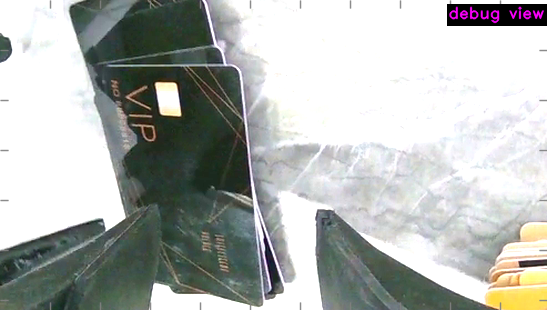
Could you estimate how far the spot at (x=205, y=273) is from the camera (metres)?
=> About 0.178 m.
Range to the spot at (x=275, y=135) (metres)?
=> About 0.155 m.
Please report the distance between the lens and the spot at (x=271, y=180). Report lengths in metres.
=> About 0.162 m.
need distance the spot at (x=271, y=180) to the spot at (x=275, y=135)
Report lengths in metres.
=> About 0.017 m.
